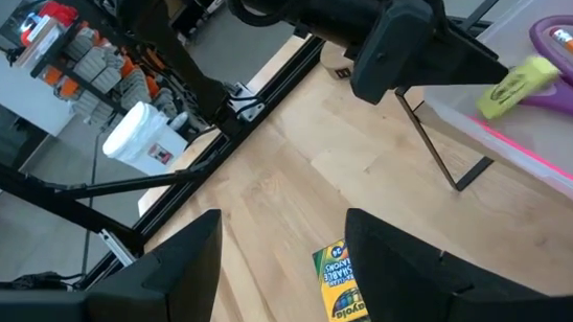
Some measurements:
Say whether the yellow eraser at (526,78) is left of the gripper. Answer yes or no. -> No.
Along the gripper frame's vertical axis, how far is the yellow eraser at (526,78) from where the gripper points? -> Up: 2.9cm.
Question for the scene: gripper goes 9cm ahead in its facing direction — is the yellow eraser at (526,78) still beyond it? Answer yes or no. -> Yes.
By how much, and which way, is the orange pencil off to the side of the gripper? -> Right: 21.5cm.
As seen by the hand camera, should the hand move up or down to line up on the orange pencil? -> Up.
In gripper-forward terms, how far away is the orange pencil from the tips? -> 16.6cm.
